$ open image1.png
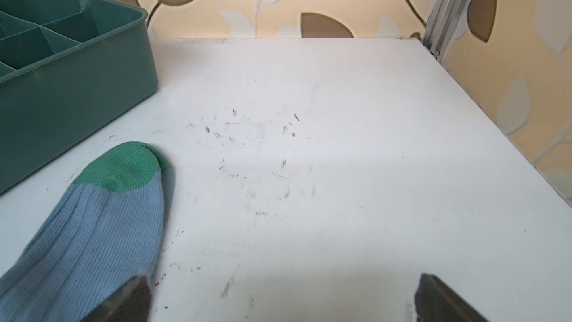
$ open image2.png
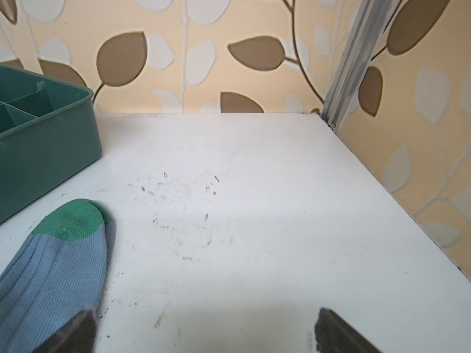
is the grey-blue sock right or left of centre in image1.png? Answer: left
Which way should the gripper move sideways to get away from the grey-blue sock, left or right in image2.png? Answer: right
